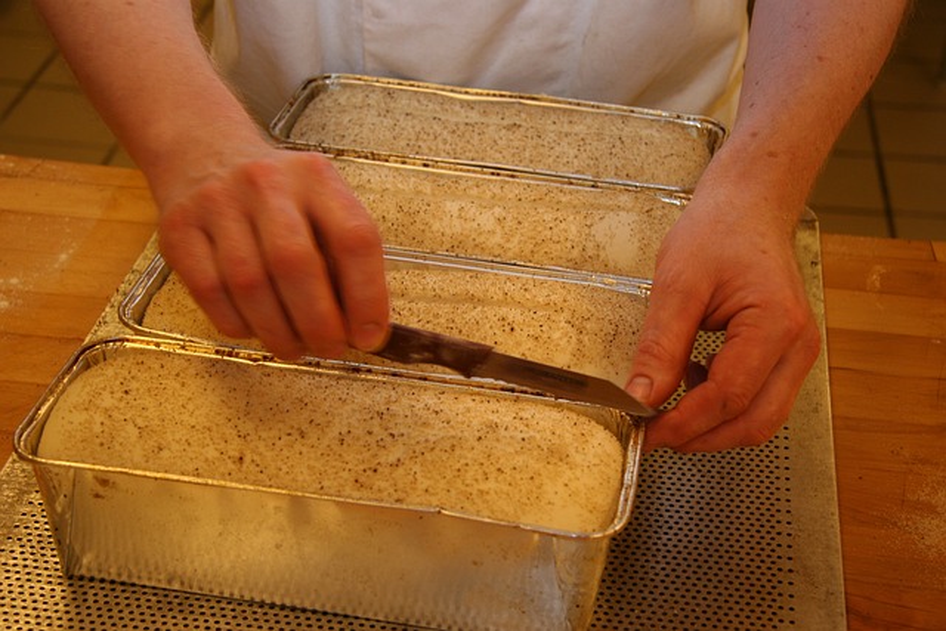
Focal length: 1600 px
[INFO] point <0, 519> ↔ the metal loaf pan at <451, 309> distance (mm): 239
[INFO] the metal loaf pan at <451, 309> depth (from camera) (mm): 806
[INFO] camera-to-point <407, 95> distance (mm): 956
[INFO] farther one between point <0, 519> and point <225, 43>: point <225, 43>
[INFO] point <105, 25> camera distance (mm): 771
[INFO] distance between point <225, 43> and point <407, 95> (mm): 122
